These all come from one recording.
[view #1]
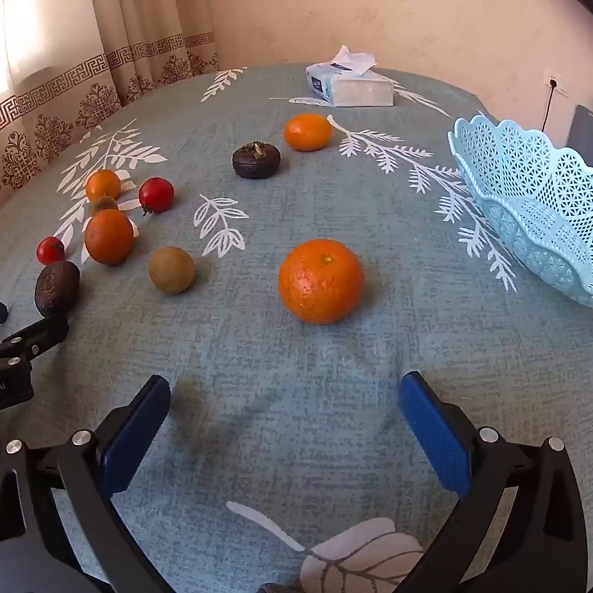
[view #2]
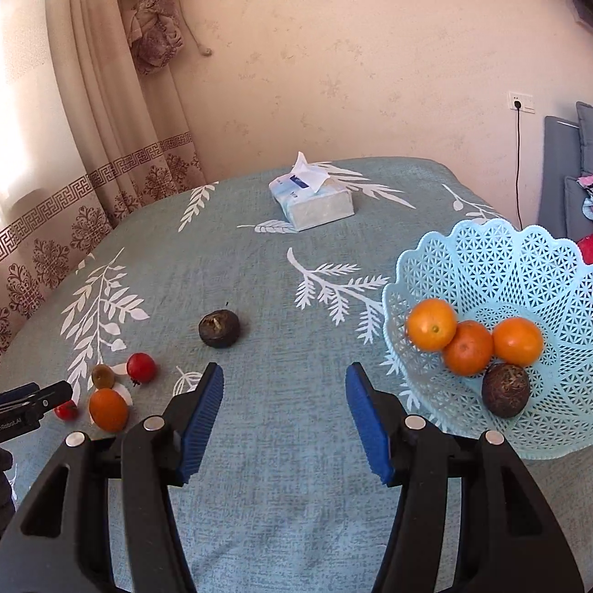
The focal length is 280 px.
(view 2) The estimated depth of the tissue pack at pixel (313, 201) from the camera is 355 mm.
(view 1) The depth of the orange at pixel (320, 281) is 112 mm.
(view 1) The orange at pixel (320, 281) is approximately 38 mm in width.
